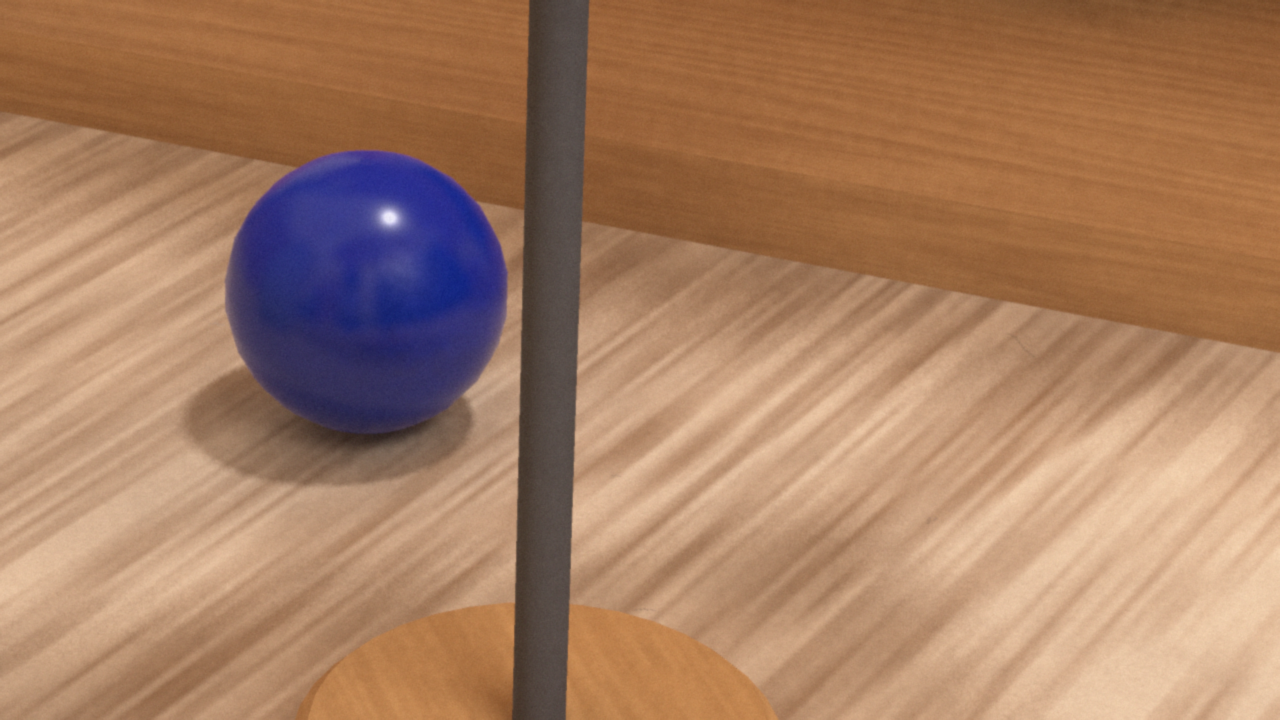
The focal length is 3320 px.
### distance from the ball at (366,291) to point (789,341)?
8.1 cm

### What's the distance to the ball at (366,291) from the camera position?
44.8 cm

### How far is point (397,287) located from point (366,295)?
0.4 cm

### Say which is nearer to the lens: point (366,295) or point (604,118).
Point (366,295)

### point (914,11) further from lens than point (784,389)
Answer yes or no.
Yes

